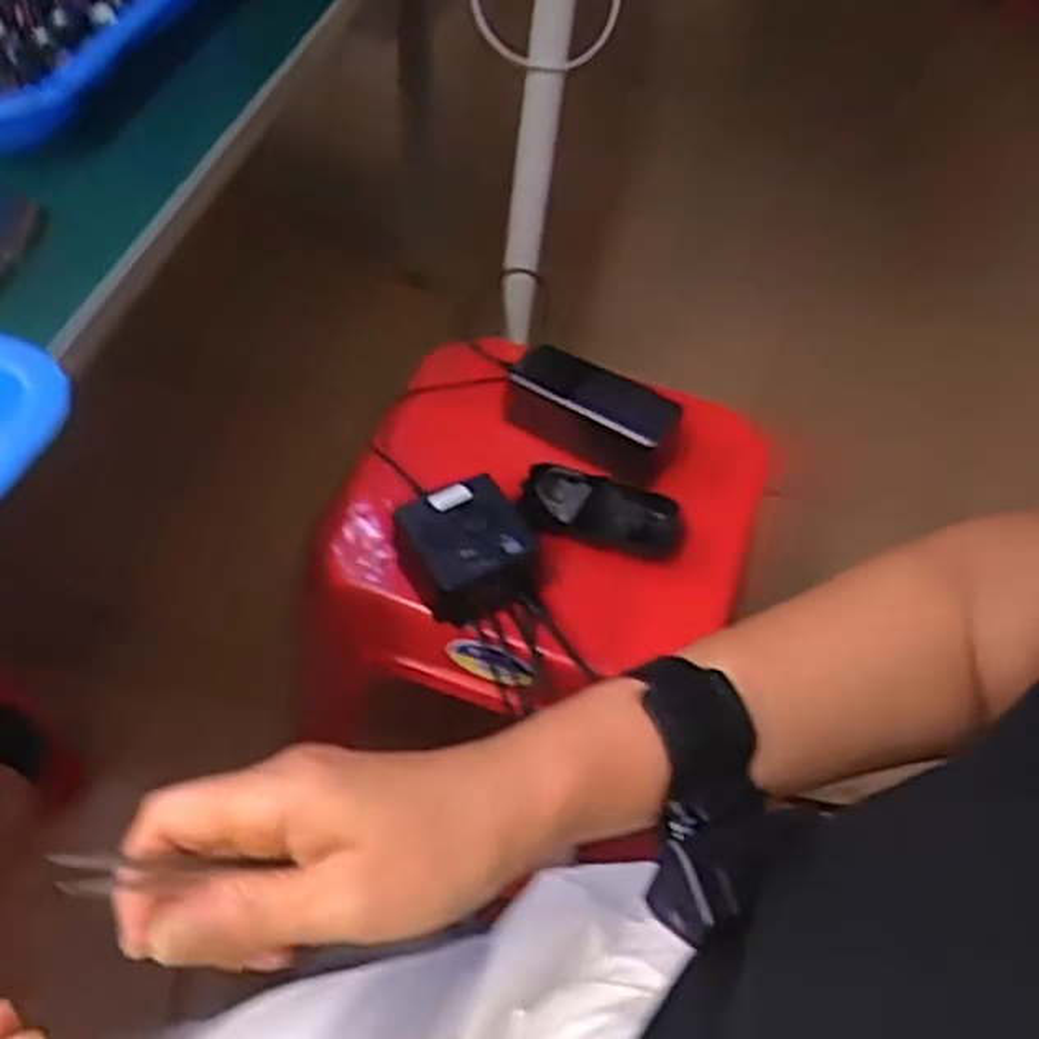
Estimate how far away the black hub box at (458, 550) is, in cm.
63.4
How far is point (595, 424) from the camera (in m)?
0.689
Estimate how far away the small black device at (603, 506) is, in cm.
67.7
